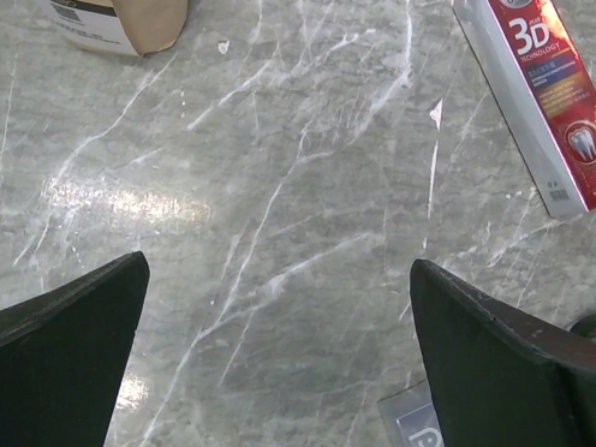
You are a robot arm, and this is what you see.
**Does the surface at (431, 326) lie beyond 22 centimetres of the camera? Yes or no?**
no

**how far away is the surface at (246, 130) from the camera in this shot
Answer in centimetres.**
approx. 35 centimetres

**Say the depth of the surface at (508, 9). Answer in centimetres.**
approx. 36 centimetres

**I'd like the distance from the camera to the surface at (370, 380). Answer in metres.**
approx. 0.36 metres

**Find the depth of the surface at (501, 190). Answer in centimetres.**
approx. 39 centimetres

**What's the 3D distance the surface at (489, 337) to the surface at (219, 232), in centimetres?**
approx. 27 centimetres

